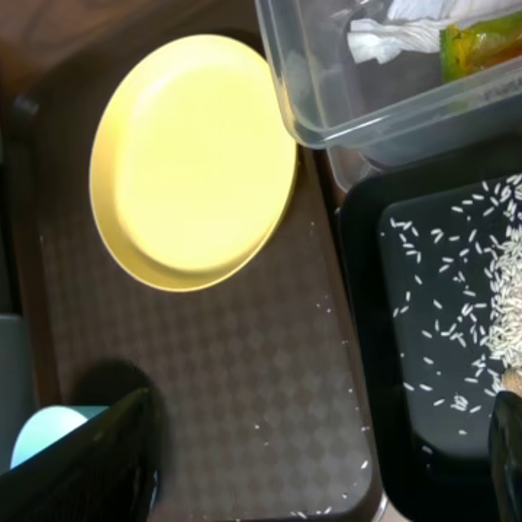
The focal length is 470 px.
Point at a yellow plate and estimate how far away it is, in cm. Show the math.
Pixel: (193, 152)
Edges: (150, 54), (227, 276)
Apparent span = √((227 - 150)² + (276 - 54)²) = 235 px
Physical span ≈ 18.0 cm
Distance from the camera = focal length · physical span / apparent span = 470 · 18.0 / 235 = 36.0 cm
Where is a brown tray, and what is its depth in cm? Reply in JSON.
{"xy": [241, 347], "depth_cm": 33.3}
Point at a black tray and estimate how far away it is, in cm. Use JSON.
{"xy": [437, 492], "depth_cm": 27.2}
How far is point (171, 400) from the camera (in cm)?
35.7
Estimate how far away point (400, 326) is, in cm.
28.6
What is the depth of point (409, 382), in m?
0.283
